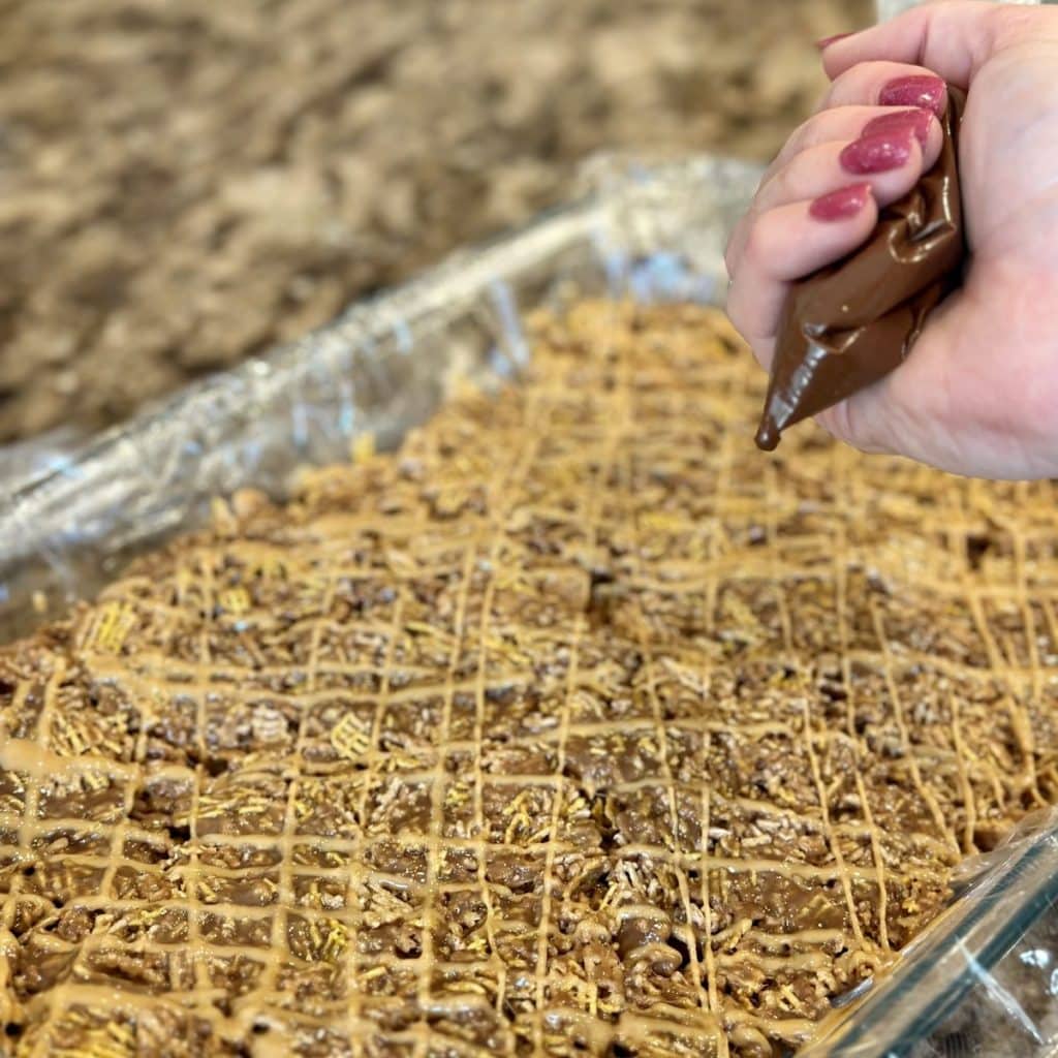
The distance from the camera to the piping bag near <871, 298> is 17 inches.
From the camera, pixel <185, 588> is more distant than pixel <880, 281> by 5 inches.
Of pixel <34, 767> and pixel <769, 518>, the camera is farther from pixel <769, 518>.
